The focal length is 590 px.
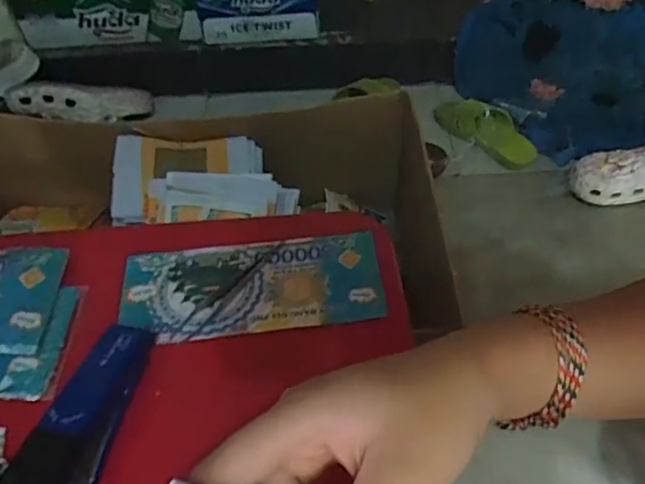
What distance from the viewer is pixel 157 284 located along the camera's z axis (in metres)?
0.337

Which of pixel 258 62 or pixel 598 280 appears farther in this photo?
pixel 258 62

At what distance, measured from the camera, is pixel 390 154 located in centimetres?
90.4

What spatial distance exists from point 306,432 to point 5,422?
17.1 cm

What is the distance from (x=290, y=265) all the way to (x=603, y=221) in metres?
0.850

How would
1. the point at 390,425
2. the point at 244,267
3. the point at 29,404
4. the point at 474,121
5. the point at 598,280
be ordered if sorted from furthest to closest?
1. the point at 474,121
2. the point at 598,280
3. the point at 244,267
4. the point at 29,404
5. the point at 390,425

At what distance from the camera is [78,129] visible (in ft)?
2.702

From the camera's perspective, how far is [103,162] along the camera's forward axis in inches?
34.04

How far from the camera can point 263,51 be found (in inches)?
47.45

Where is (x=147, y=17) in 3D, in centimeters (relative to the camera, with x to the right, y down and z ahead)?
(-34.1, -43.9, 116.0)

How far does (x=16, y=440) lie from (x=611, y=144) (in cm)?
124.4

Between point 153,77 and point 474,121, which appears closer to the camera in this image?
point 474,121

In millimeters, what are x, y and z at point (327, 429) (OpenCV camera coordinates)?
(2, 67, 209)

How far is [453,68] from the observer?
1.246 m

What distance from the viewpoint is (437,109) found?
119.1 centimetres

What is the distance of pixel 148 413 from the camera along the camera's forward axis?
288 mm

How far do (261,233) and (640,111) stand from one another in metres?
1.130

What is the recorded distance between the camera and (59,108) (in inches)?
44.03

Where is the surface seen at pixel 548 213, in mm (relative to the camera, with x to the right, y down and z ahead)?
(399, -50, 1017)

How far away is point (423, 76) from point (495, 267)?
0.487 m

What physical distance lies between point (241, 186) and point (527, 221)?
558 mm

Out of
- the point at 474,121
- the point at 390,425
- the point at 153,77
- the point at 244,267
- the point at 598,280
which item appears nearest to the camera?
the point at 390,425
